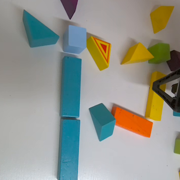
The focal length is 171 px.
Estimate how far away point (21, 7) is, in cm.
25.8
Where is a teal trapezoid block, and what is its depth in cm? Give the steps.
Position in the image: (101, 121)
Edges: (93, 124), (114, 117)
Size in pixels = √((114 − 93)² + (124 − 117)²) = 22 px
True size ≈ 3.6 cm
Distance from the camera = focal length × true size ÷ size in pixels = 171 × 3.6 ÷ 22 = 28.0 cm
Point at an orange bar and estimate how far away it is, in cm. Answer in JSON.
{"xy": [132, 121], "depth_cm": 31.4}
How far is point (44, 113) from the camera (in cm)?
26.4
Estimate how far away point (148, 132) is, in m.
0.328
